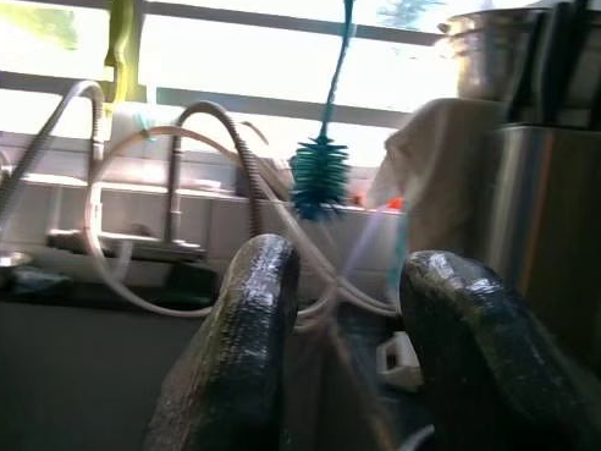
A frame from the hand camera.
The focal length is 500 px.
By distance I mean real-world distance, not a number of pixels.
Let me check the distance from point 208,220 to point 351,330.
0.219 m
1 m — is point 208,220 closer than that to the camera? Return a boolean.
True
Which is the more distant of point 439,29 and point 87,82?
Point 439,29
